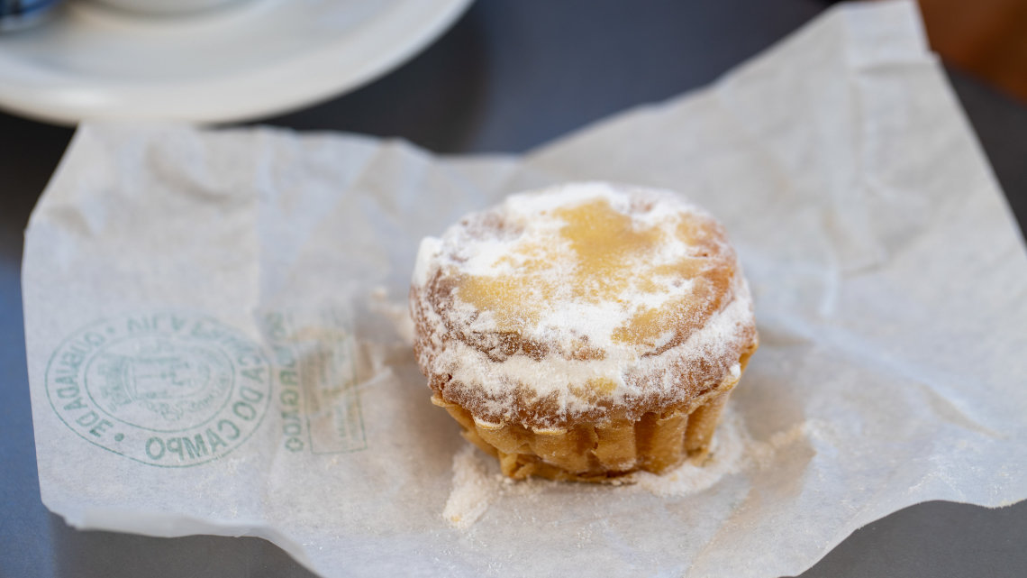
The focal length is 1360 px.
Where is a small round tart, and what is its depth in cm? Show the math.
Pixel: (582, 330)
Endpoints: (413, 318), (755, 336)
Size in pixels = sqrt((755 - 413)^2 + (336 - 318)^2) = 342 px
True size ≈ 6.5 cm
Depth = focal length * true size / size in pixels = 1360 * 6.5 / 342 = 25.8 cm
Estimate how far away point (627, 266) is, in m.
0.26
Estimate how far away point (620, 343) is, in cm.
25.0
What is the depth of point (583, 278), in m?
0.26
